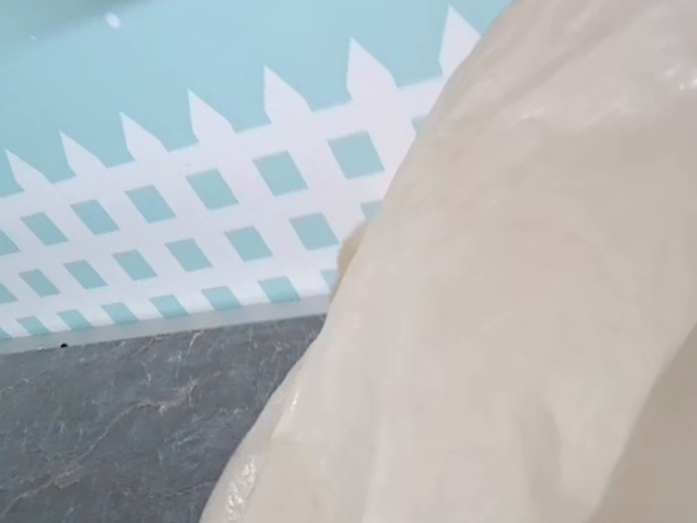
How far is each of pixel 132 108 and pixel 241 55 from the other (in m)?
0.098

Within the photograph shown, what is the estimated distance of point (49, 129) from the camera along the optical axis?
0.541 meters

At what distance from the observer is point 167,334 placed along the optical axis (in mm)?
621

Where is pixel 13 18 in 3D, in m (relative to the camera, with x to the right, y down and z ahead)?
(-0.205, -0.136, 0.485)

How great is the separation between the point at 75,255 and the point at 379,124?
0.317m

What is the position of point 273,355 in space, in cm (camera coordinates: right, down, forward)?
(-5.3, 6.6, 52.2)

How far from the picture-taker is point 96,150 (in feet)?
1.784

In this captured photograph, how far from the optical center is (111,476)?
0.518 m

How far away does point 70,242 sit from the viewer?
2.050 feet

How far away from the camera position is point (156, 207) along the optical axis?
22.35 inches

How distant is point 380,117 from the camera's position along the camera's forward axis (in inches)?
17.83

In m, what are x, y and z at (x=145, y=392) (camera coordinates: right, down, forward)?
(-0.158, 0.099, 0.566)

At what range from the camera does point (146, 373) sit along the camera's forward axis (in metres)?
0.579

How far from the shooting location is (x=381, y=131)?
0.459m

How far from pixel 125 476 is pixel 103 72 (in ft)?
0.839
